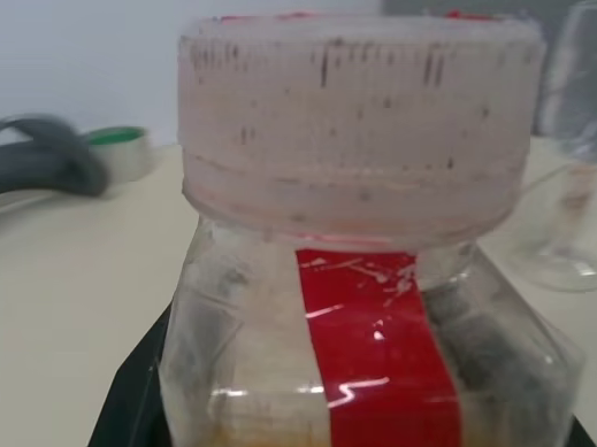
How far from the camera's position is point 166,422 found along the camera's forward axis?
5.9 cm

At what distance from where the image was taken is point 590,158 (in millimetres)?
290

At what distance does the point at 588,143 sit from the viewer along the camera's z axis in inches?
11.14

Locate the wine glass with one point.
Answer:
(584, 135)

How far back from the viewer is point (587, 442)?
0.064m

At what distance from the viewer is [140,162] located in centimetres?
49.0

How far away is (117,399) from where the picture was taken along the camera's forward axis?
0.062 m

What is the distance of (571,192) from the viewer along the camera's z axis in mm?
316

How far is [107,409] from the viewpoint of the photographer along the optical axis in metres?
0.061
